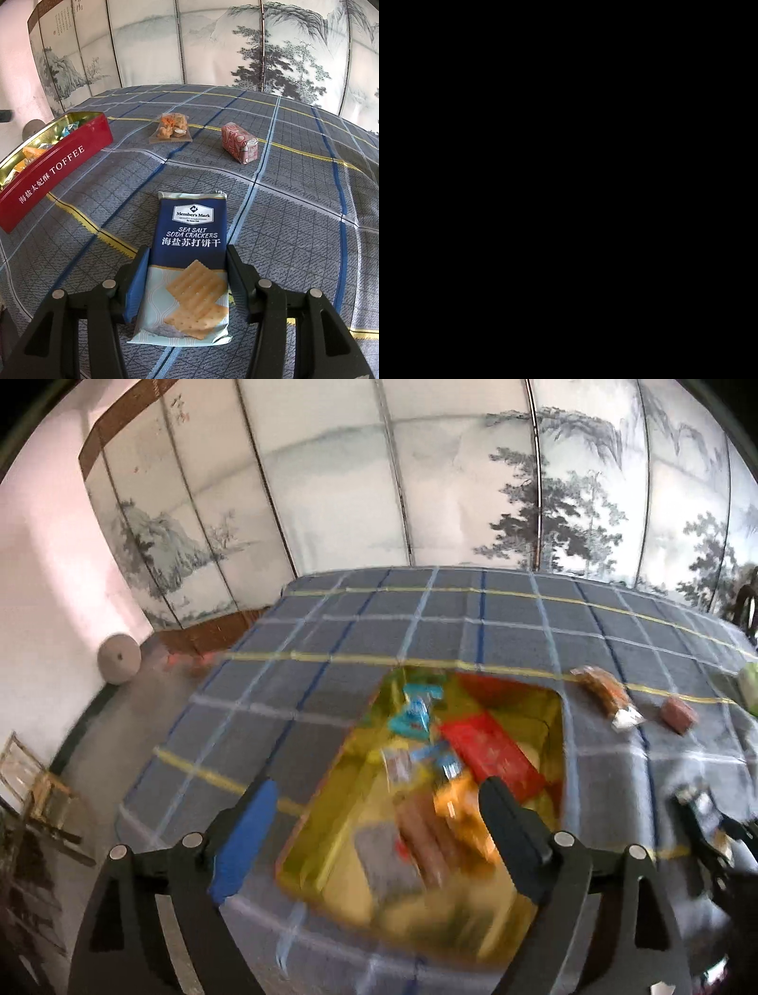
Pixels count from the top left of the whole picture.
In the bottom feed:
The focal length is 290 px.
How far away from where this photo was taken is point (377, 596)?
533 mm

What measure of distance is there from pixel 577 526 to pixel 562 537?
0.251 feet

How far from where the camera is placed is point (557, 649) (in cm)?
34.9

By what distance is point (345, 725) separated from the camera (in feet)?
1.06

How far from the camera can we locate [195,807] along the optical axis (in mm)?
275

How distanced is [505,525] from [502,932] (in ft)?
3.60

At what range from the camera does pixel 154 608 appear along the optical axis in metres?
1.51

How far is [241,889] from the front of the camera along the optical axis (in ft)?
0.67

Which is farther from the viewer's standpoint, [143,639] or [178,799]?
[143,639]

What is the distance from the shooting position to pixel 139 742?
4.607ft

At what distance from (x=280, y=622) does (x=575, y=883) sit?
0.58 meters

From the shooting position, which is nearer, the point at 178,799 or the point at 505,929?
the point at 505,929

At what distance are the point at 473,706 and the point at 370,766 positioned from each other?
5.02 inches

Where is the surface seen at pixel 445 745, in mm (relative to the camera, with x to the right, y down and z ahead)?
(63, 41, 263)

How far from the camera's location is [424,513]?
90.2 cm

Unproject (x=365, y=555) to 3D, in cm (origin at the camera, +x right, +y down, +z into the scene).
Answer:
(-5.4, -58.5, 107.8)

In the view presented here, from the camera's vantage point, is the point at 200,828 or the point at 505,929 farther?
the point at 200,828
